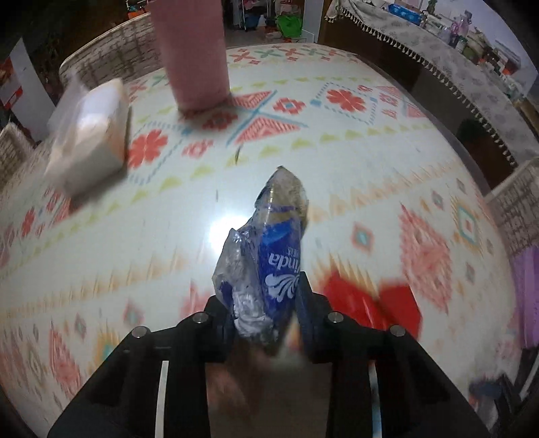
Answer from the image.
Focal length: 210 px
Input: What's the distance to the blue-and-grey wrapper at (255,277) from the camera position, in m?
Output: The camera is 0.091 metres from the blue-and-grey wrapper at (255,277).
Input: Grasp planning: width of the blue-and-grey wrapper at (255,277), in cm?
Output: 4.0 centimetres wide.
